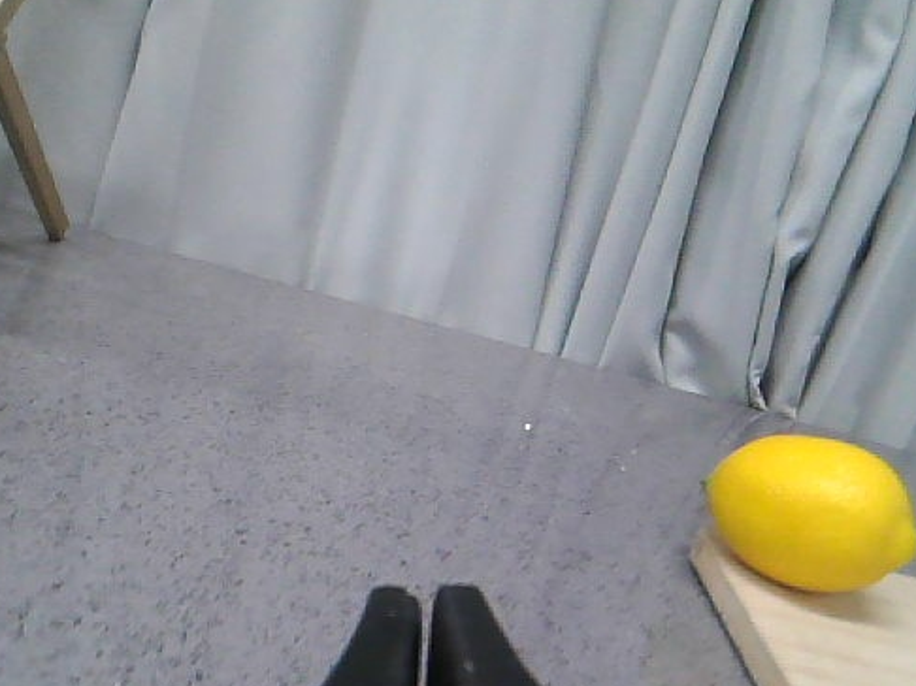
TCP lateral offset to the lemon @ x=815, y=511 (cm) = 16.6 right
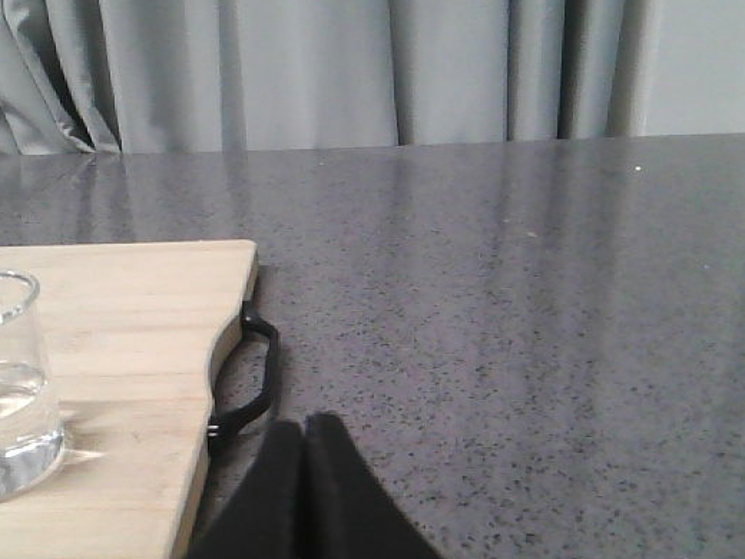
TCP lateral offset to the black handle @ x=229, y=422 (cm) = 2.9 left
